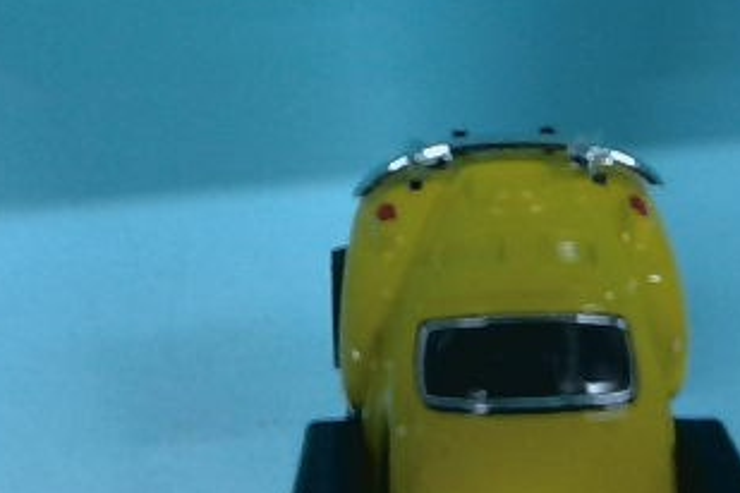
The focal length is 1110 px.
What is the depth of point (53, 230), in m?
0.21
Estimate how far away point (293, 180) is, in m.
0.21
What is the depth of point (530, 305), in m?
0.14
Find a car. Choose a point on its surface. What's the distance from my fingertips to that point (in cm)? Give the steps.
Where the fingertips would meet: at (513, 484), depth ≈ 16.0 cm
Car: at (508, 300), depth ≈ 14.0 cm
Forward = object depth − fingertip depth = 14.0 − 16.0 = -2.0 cm
Right of the fingertips ≈ -0.2 cm
Down from the fingertips ≈ -3.0 cm
Total distance = √(forward² + right² + down²) = √((-2.0)² + (-0.2)² + (-3.0)²) = 3.6 cm
